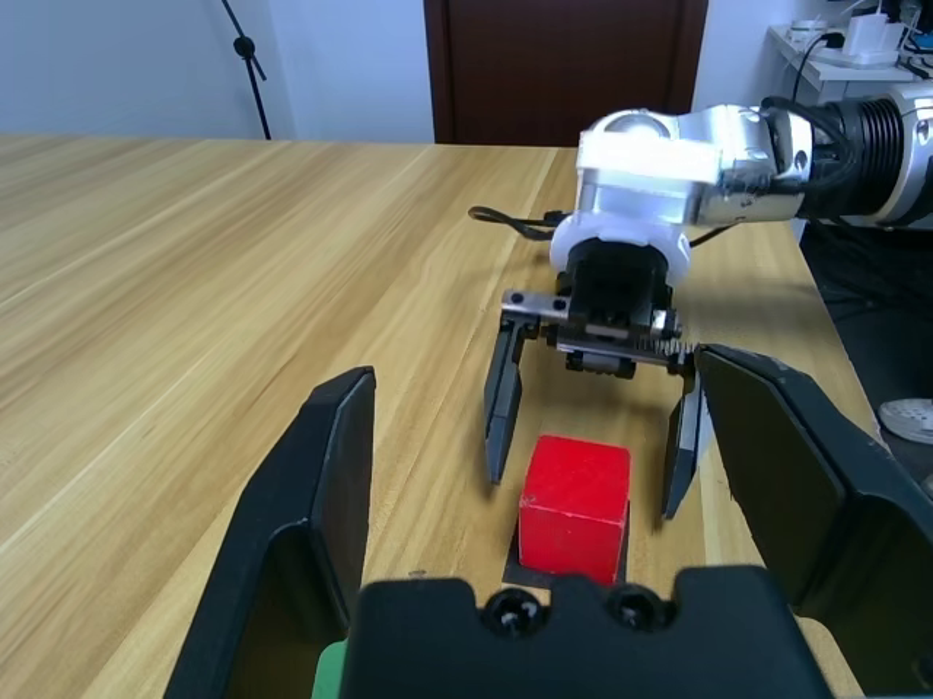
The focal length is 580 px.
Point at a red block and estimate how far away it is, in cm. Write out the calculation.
Position in the image: (575, 495)
Edge pixels: (520, 500), (624, 518)
Apparent size = √((624 − 520)² + (518 − 500)²) = 106 px
True size ≈ 3.9 cm
Depth = focal length × true size / apparent size = 580 × 3.9 / 106 = 21.3 cm
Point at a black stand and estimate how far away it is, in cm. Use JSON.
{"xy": [244, 47], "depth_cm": 184.1}
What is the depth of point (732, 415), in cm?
10.7
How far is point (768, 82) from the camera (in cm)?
176.1
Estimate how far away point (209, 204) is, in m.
0.59
